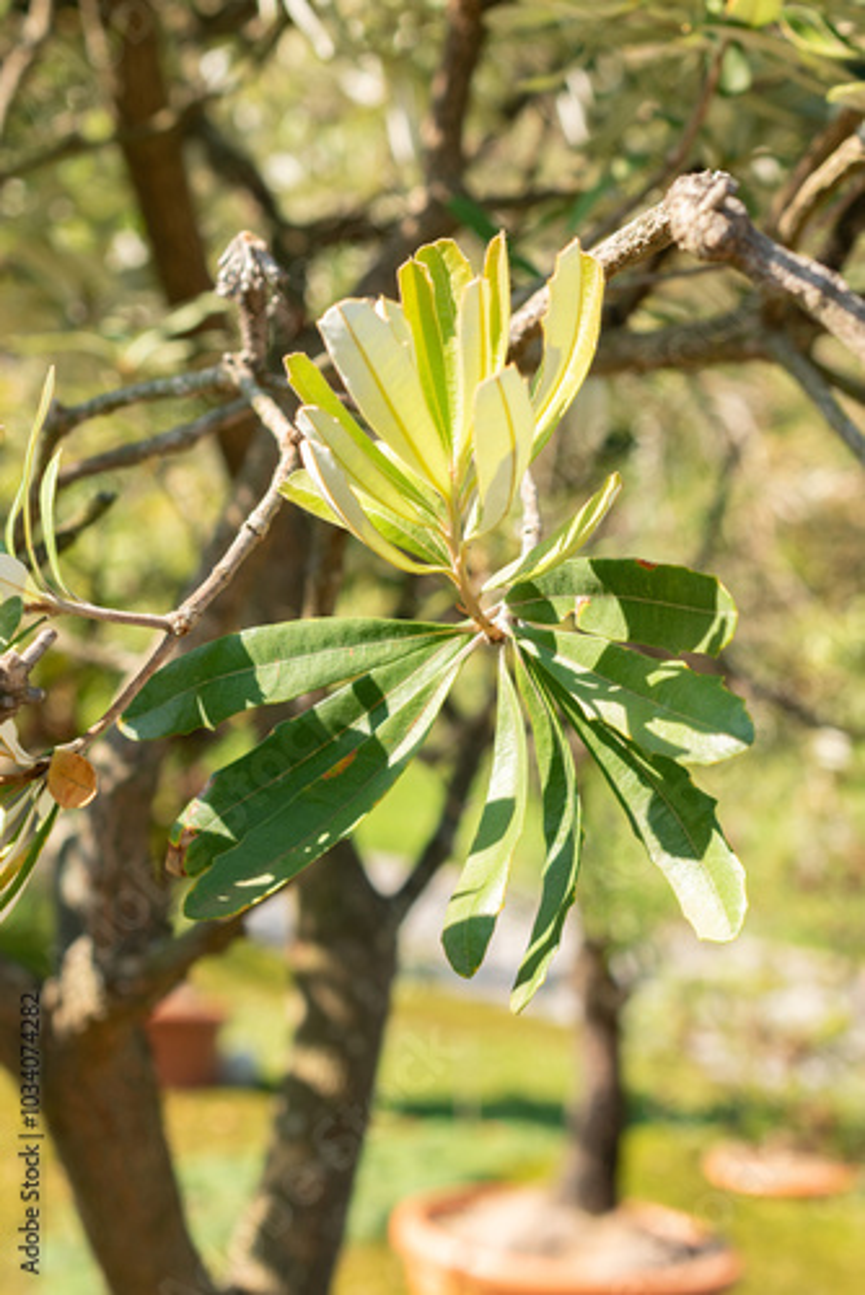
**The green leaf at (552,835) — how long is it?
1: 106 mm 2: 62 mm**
1

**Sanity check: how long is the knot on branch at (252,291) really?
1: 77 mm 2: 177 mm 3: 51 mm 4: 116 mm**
3

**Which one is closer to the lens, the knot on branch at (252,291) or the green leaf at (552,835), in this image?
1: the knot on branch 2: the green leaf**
2

